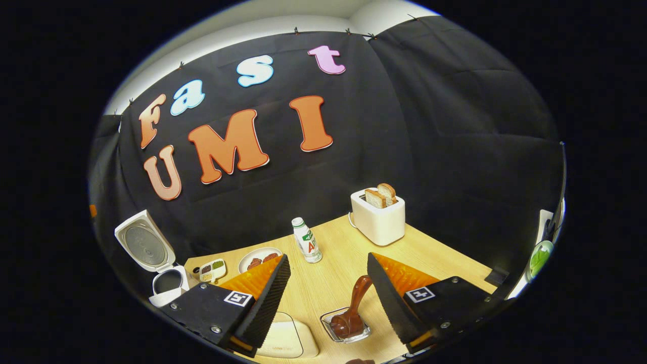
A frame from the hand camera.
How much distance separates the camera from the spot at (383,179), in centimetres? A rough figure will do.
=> 86 cm or so.
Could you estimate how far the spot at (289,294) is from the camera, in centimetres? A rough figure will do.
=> It's about 37 cm away.
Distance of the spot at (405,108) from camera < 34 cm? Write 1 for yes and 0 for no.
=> 0
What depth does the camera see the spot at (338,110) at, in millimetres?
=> The depth is 716 mm.
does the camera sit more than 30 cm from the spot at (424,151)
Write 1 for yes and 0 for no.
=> 1
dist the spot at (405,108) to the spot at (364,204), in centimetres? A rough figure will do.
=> Roughly 69 cm in a straight line.
